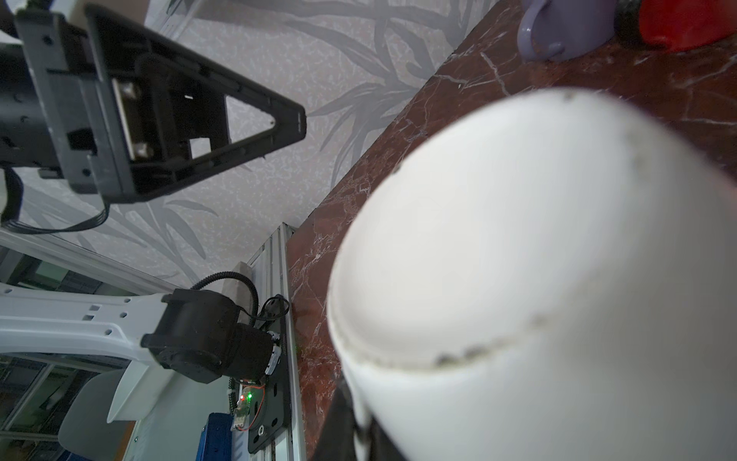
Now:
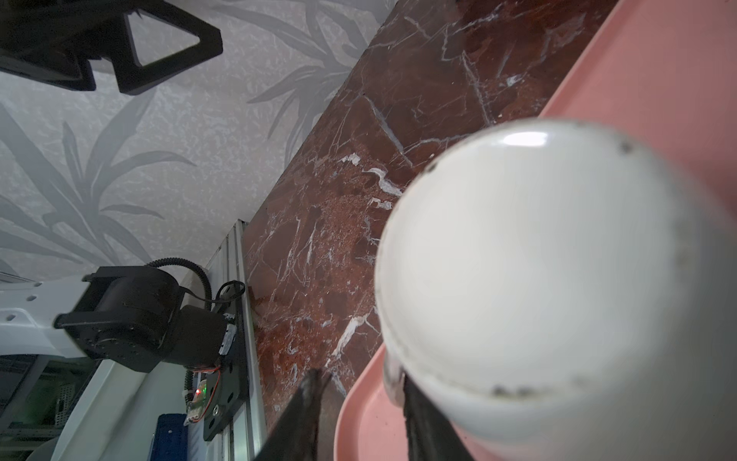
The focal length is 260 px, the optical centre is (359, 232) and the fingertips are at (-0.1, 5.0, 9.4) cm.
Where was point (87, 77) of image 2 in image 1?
[186, 153]
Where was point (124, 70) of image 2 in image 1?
[218, 146]
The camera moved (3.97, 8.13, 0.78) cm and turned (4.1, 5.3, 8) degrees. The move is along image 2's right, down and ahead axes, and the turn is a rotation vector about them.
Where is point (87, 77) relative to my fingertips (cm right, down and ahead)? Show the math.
Match in image 1: (186, 153)
Lens distortion: small
Without the rotation = (186, 153) rotated by (-4.1, -5.3, -8) degrees = (143, 196)
Shift in y = 196 - 77 = 119 px
Pixels from centre = 196 - 232 = -36 px
Depth = (focal length * move down - pixels from centre * move ahead) / shift = (260 * 8.13 - (-36) * 0.78) / 119 = (2113.8 - (-28.08)) / 119 = 2141.88 / 119 = 18.0 cm
Right of the camera ≈ -18.8 cm
Down from the camera ≈ -10.1 cm
Offset = (right, down, depth) - fingertips = (-18.8, -10.1, 18.0) - (-0.1, 5.0, 9.4) = (-18.7, -15.1, 8.6) cm
Would the fingertips close on that exact spot? no
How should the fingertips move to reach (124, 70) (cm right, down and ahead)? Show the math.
Match in image 1: (218, 146)
Lens distortion: small
Without the rotation = (218, 146) rotated by (-4.1, -5.3, -8) degrees = (178, 185)
Shift in y = 185 - 70 = 115 px
Pixels from centre = 185 - 232 = -47 px
Depth = (focal length * move down - pixels from centre * move ahead) / shift = (260 * 8.13 - (-47) * 0.78) / 115 = (2113.8 - (-36.66)) / 115 = 2150.46 / 115 = 18.7 cm
Right of the camera ≈ -16.9 cm
Down from the camera ≈ -11.0 cm
Offset = (right, down, depth) - fingertips = (-16.9, -11.0, 18.7) - (-0.1, 5.0, 9.4) = (-16.8, -16.0, 9.3) cm
Would the fingertips close on that exact spot? no
